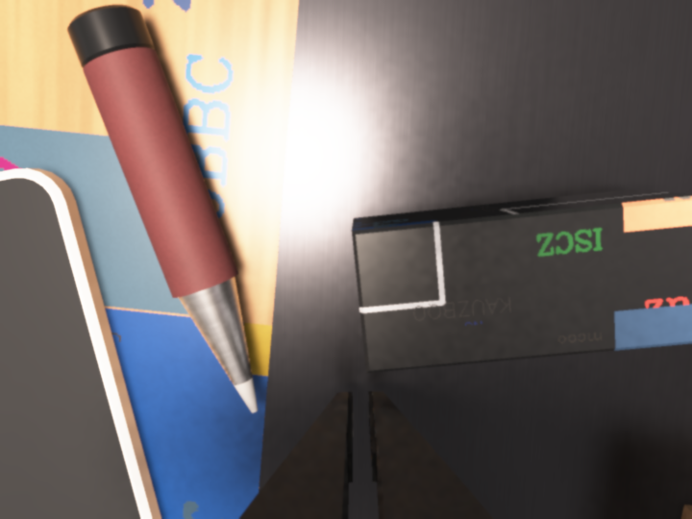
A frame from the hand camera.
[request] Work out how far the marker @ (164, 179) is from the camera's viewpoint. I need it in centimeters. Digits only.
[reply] 12.7
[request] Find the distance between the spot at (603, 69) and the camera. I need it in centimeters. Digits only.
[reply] 13.7
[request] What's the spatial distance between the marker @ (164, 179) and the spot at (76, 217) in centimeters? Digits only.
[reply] 3.2
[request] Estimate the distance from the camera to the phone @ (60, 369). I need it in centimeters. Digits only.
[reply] 14.4
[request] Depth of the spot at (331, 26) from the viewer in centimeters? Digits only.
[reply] 13.7
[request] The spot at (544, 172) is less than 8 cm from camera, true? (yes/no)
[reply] no
